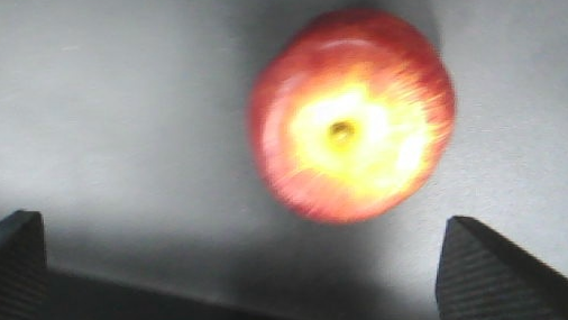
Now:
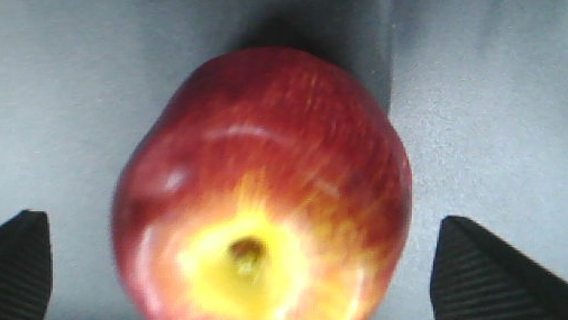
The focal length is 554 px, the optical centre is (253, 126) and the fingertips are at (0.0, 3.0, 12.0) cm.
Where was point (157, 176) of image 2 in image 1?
[291, 67]
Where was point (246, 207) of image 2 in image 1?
[353, 86]
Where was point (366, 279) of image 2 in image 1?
[426, 144]
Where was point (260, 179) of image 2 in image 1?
[365, 69]
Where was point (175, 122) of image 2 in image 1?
[307, 37]
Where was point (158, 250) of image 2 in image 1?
[286, 116]
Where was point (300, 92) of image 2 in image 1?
[392, 25]
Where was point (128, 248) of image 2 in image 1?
[263, 117]
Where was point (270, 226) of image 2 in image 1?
[368, 100]
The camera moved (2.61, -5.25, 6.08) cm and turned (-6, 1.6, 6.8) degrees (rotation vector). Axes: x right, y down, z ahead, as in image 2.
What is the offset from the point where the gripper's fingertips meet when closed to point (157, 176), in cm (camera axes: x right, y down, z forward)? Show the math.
Match in image 1: (291, 67)
Lens distortion: small
With the camera's turn undone = (291, 67) rotated by (6, -1.6, -6.8) degrees = (265, 4)
Disparity in y = 4 − 176 = -172 px
Pixels from centre = 4 − 126 = -122 px
Depth = (focal length × move down − pixels from centre × move ahead) ÷ disparity = (554 × (-5.25) − (-122) × 6.08) ÷ (-172) = (-2908.5 − (-741.76)) ÷ (-172) = -2166.74 ÷ (-172) = 12.6 cm
Right of the camera = (x − centre x) × depth ÷ focal length = (157 − 253) × 12.6 ÷ 554 = -2.2 cm
Down from the camera = (y − centre y) × depth ÷ focal length = (176 − 126) × 12.6 ÷ 554 = 1.1 cm
From the fingertips = (right, down, depth) − fingertips = (-2.2, 1.1, 12.6) − (0.0, 3.0, 12.0) = (-2.2, -1.9, 0.6) cm
Between the fingers? maybe
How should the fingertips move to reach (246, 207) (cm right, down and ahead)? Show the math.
Match in image 1: (353, 86)
Lens distortion: small
With the camera's turn undone = (353, 86) rotated by (6, -1.6, -6.8) degrees = (329, 17)
Disparity in y = 17 − 207 = -190 px
Pixels from centre = 17 − 126 = -109 px
Depth = (focal length × move down − pixels from centre × move ahead) ÷ disparity = (554 × (-5.25) − (-109) × 6.08) ÷ (-190) = (-2908.5 − (-662.72)) ÷ (-190) = -2245.78 ÷ (-190) = 11.8 cm
Right of the camera = (x − centre x) × depth ÷ focal length = (246 − 253) × 11.8 ÷ 554 = -0.1 cm
Down from the camera = (y − centre y) × depth ÷ focal length = (207 − 126) × 11.8 ÷ 554 = 1.7 cm
From the fingertips = (right, down, depth) − fingertips = (-0.1, 1.7, 11.8) − (0.0, 3.0, 12.0) = (-0.1, -1.3, -0.2) cm
Between the fingers? maybe
